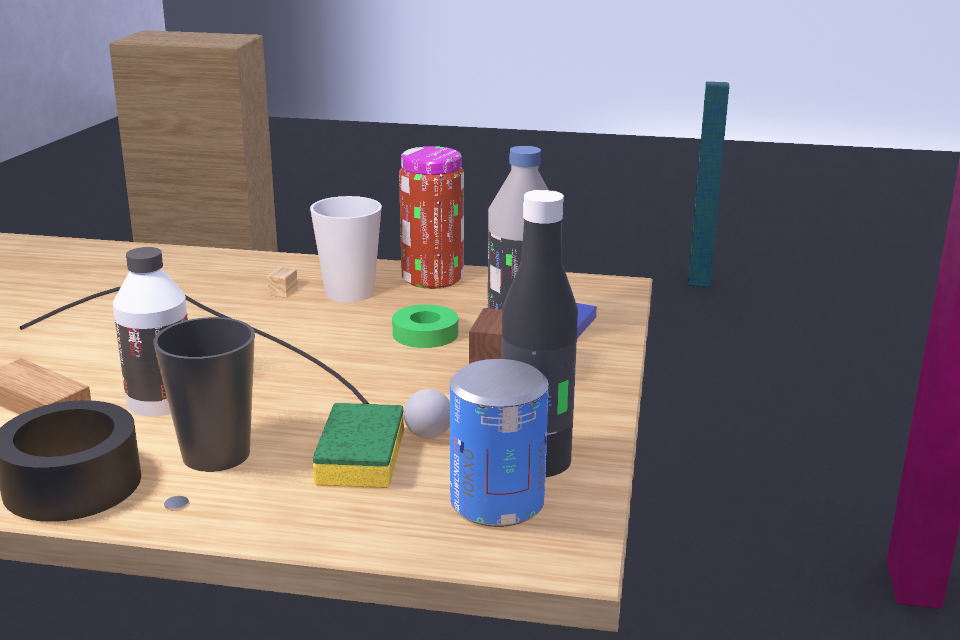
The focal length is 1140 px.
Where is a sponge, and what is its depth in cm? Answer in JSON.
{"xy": [359, 445], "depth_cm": 92.4}
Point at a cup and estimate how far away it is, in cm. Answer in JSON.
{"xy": [347, 245], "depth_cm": 122.6}
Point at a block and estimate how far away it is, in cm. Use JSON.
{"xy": [282, 282], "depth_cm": 126.6}
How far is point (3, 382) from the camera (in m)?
1.026
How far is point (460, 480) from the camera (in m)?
0.861
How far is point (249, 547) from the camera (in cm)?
84.0
